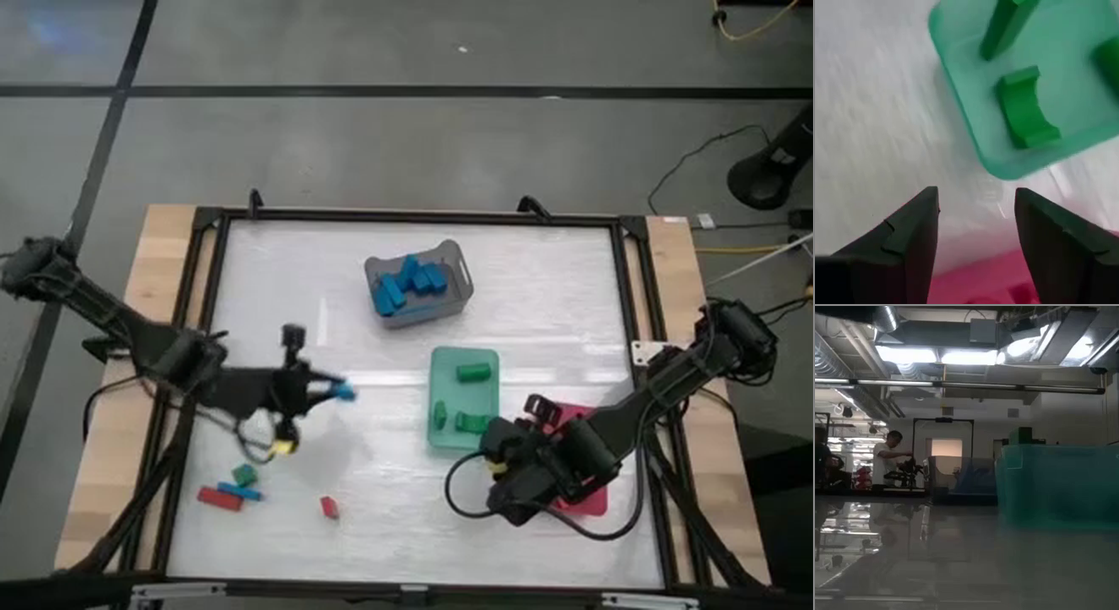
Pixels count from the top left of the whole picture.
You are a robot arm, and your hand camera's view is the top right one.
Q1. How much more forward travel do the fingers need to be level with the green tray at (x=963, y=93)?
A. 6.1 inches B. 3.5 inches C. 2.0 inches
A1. A

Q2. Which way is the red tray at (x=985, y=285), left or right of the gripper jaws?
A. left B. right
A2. B

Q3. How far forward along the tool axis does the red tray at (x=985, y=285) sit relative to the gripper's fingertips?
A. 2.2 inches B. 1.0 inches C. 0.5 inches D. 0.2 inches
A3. A

